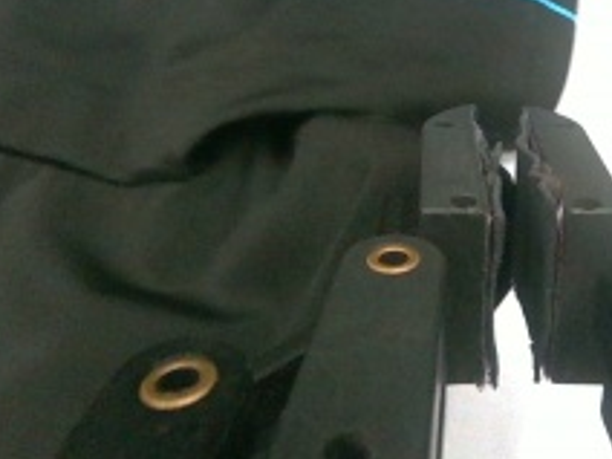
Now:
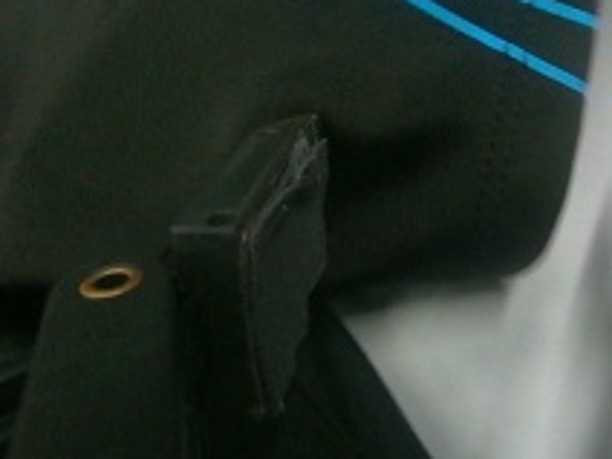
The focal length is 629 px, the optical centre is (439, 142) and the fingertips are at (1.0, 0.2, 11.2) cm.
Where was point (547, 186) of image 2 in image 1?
[559, 71]
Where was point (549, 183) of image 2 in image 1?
[561, 69]
